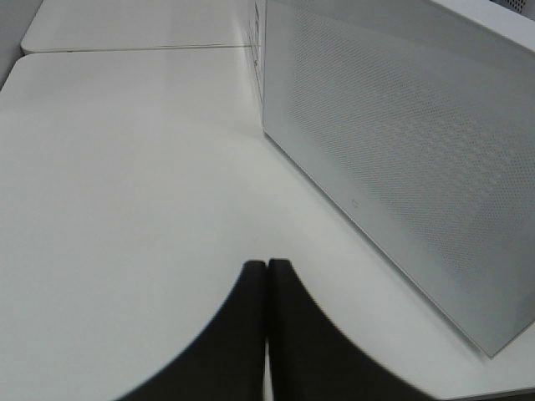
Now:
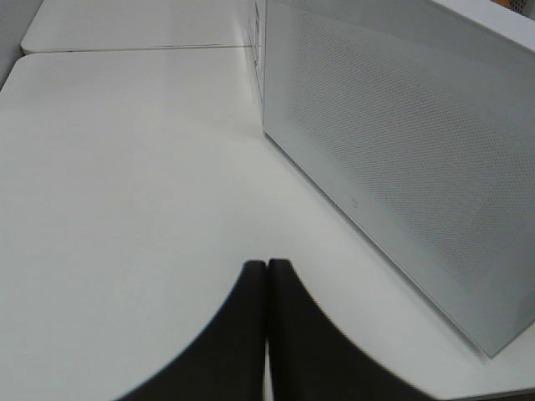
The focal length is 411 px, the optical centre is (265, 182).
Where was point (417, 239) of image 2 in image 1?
[417, 239]
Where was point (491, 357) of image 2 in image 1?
[490, 357]
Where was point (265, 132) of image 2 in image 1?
[265, 132]
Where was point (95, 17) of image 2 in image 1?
[95, 17]
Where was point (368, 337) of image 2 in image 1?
[368, 337]
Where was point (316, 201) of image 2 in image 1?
[316, 201]
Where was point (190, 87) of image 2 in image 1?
[190, 87]
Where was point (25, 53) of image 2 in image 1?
[25, 53]
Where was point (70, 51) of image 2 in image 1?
[70, 51]
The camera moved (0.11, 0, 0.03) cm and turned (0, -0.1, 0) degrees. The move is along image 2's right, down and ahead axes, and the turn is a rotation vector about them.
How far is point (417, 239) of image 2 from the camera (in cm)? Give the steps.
Match in image 1: (417, 239)
Lens distortion: small
With the camera's turn undone = (417, 239) rotated by (0, 0.1, 0) degrees = (418, 239)
Parallax in x = 418 - 417 = 1 px, too small to triangulate
Estimated depth ≈ 37.0 cm
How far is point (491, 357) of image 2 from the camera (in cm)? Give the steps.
Match in image 1: (490, 357)
Lens distortion: small
With the camera's turn undone = (490, 357) rotated by (0, 0.1, 0) degrees = (491, 357)
Parallax in x = 491 - 491 = 0 px, too small to triangulate
Estimated depth ≈ 34.4 cm
